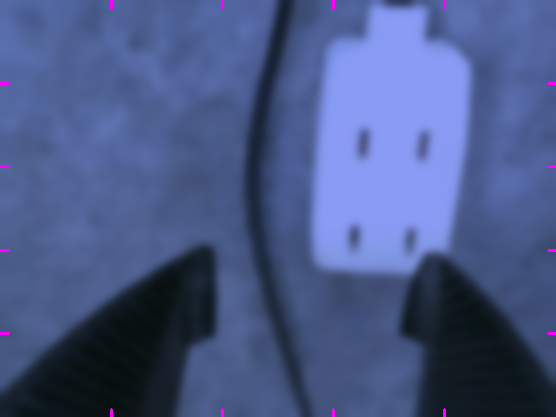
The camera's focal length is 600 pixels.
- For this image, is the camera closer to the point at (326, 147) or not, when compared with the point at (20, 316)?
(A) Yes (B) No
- A
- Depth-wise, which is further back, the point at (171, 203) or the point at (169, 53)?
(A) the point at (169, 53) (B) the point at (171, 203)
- B
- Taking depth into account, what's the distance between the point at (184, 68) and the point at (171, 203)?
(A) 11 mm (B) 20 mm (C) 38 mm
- C
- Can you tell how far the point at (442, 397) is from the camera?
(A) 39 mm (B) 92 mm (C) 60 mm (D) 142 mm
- B
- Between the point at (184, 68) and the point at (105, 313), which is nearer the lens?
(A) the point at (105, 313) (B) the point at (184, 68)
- A
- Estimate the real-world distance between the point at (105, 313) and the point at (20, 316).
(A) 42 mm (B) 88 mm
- B
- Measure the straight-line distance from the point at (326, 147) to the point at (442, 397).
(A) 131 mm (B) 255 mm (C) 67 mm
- C
